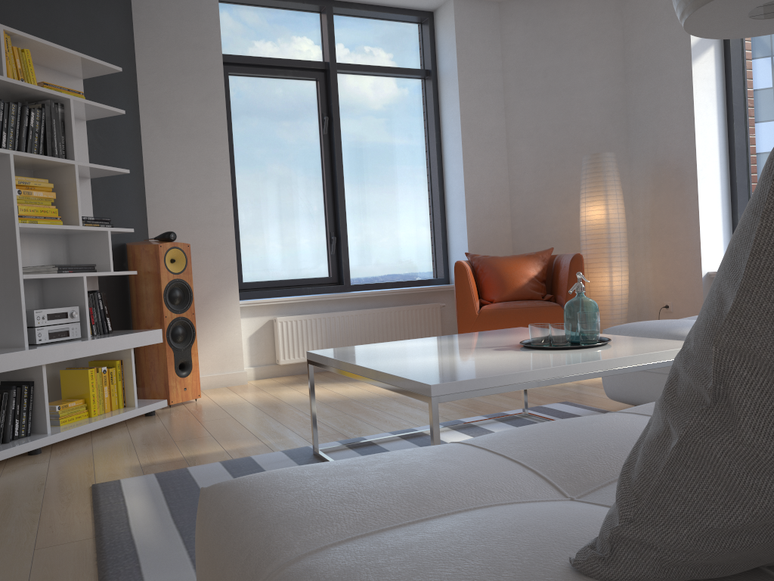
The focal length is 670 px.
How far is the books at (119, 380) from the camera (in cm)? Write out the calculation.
Edge pixels: (119, 359), (119, 408)
True size ≈ 27.9 cm
Size in the image = 408 - 359 = 49 px
Distance = focal length × true size / size in the image = 670 × 27.9 / 49 = 381.5 cm
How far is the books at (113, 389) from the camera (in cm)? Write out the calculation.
Edge pixels: (111, 367), (115, 409)
True size ≈ 23.9 cm
Size in the image = √((115 - 111)² + (409 - 367)²) = 42 px
Distance = focal length × true size / size in the image = 670 × 23.9 / 42 = 381.3 cm
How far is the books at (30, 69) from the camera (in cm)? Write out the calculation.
Edge pixels: (24, 48), (32, 84)
True size ≈ 18.4 cm
Size in the image = √((32 - 24)² + (84 - 48)²) = 37 px
Distance = focal length × true size / size in the image = 670 × 18.4 / 37 = 333.2 cm
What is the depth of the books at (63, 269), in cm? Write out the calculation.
Edge pixels: (22, 270), (95, 268)
True size ≈ 39.7 cm
Size in the image = √((95 - 22)² + (270 - 268)²) = 73 px
Distance = focal length × true size / size in the image = 670 × 39.7 / 73 = 364.4 cm
